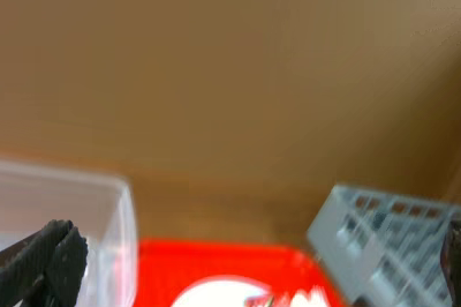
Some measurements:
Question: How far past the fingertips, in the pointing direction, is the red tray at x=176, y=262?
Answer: About 27.4 cm, forward only.

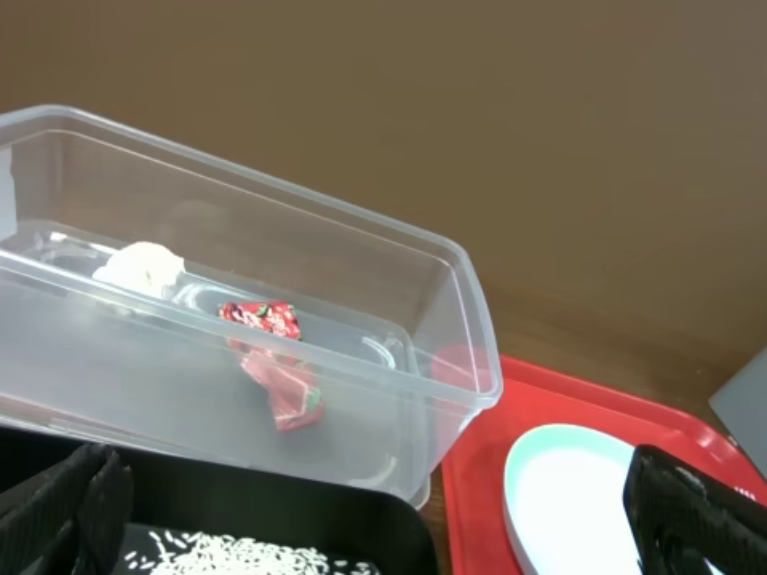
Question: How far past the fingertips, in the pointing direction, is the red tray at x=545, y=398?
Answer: About 28.9 cm, forward only.

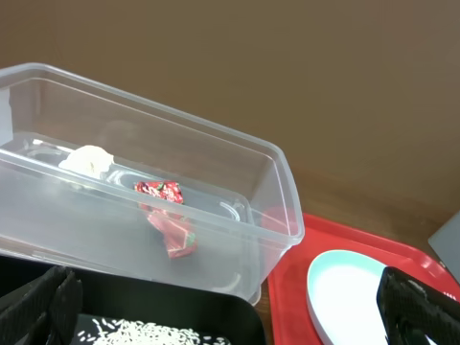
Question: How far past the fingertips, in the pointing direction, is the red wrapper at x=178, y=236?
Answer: About 13.1 cm, forward only.

